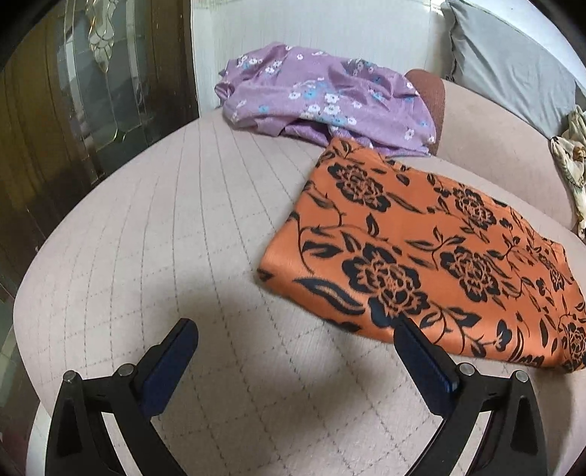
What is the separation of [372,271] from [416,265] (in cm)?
4.7

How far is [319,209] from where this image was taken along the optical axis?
0.658ft

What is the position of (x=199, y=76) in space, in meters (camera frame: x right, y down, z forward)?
(-0.406, -0.711, 0.769)

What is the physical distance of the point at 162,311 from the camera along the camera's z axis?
154 millimetres

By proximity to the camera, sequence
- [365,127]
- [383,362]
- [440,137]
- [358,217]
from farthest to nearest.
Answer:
1. [440,137]
2. [365,127]
3. [358,217]
4. [383,362]

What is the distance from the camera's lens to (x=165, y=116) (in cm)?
74.2

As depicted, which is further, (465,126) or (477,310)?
(465,126)

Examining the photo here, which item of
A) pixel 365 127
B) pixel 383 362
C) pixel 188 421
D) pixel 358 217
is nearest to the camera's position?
pixel 188 421

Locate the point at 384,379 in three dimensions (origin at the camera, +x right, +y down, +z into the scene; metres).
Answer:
(0.062, 0.093, 0.125)

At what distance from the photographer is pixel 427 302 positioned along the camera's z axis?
14.8 cm

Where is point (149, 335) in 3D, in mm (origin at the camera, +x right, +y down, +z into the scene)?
(-109, 71, 138)

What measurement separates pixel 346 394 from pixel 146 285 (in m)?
0.179

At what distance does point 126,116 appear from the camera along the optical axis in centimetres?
57.6

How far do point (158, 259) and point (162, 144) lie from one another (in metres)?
0.371

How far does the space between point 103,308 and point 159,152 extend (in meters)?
0.355

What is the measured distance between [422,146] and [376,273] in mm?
417

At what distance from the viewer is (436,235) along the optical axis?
0.668 ft

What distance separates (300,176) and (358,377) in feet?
0.829

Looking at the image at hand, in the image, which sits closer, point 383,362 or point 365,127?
point 383,362

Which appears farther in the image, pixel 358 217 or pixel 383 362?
pixel 358 217

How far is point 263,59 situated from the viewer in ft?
1.813

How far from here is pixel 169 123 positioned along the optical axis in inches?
30.44

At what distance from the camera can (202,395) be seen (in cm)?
11.2
